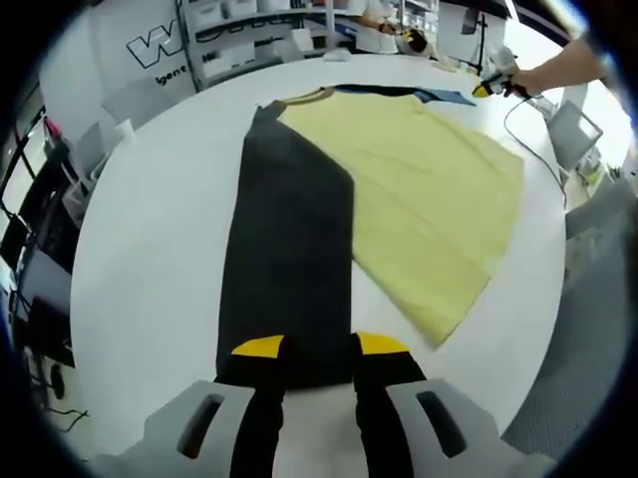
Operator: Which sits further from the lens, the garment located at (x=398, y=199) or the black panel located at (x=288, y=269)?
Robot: the garment
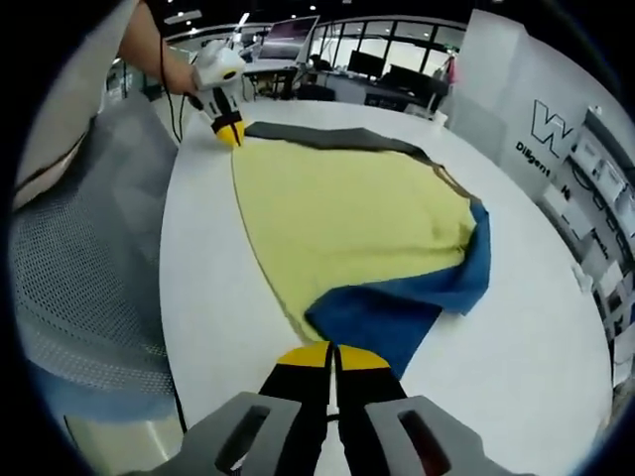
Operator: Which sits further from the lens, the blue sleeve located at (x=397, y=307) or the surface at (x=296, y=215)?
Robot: the surface at (x=296, y=215)
